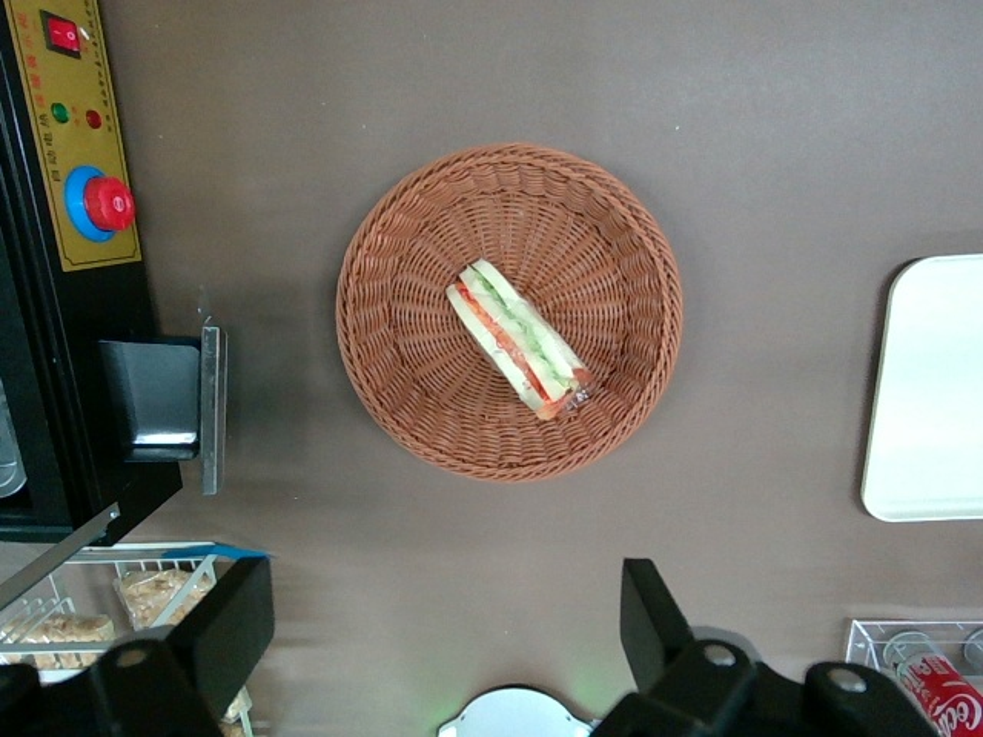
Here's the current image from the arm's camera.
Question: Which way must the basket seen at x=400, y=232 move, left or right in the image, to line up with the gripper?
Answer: Right.

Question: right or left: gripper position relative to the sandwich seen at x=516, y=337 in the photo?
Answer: Left.

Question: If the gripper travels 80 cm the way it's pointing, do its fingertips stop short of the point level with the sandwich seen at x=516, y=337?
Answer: No.

